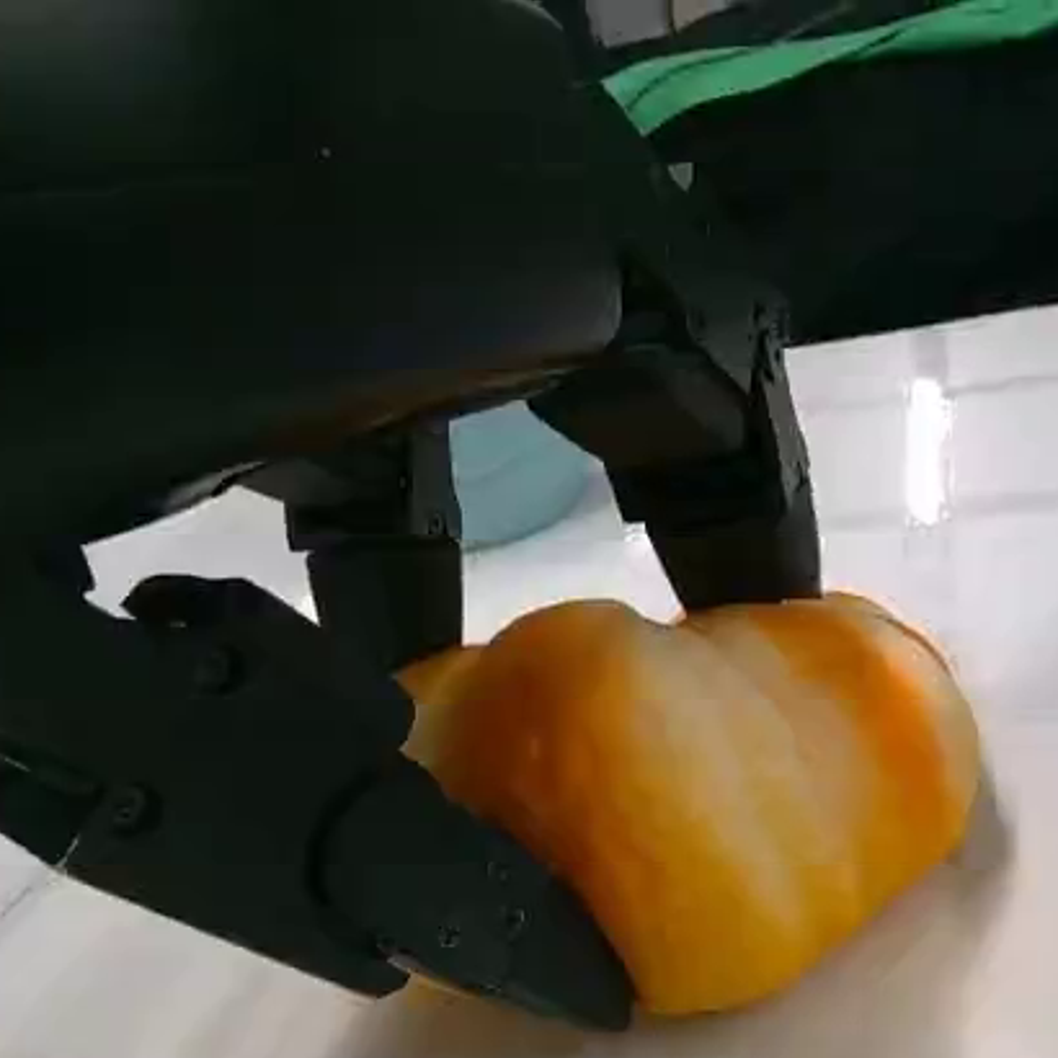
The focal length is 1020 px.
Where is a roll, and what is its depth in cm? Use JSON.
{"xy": [703, 775], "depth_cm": 12.4}
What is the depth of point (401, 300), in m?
0.071
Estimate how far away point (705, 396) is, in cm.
12.0
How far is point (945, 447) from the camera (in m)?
0.302
